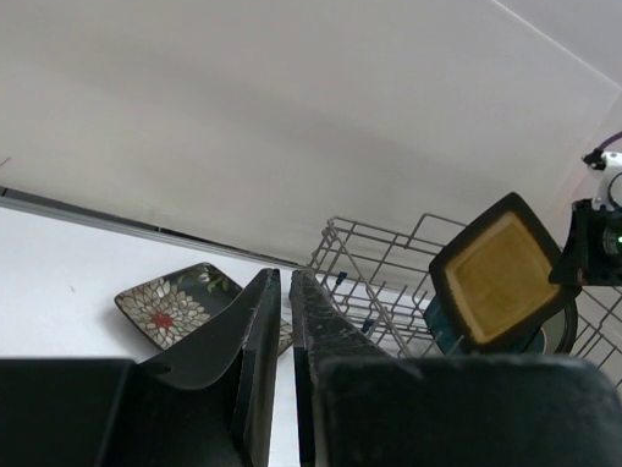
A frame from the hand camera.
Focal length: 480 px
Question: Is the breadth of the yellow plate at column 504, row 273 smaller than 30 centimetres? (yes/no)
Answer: yes

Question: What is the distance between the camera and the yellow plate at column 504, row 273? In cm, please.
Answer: 65.2 centimetres from the camera.

